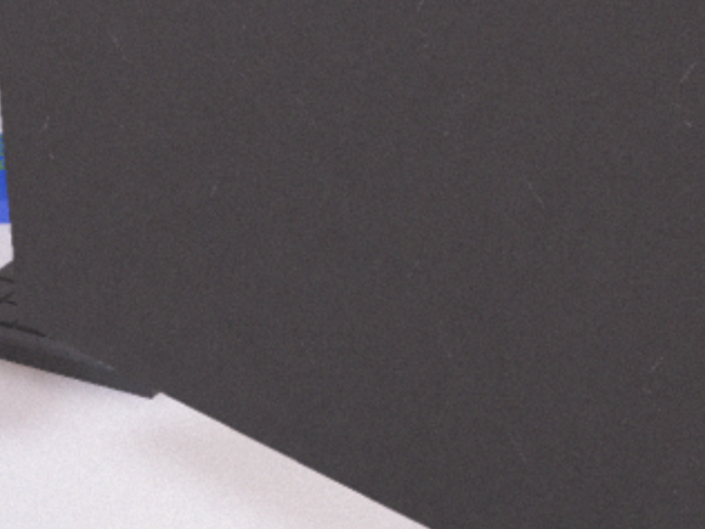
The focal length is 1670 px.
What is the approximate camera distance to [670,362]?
0.490 metres

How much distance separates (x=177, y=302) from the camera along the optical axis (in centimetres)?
63.6

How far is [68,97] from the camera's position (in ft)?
2.089

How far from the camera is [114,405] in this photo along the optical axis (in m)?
0.789

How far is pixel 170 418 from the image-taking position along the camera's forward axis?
0.779 meters

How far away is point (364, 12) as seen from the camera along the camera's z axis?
52.1 cm
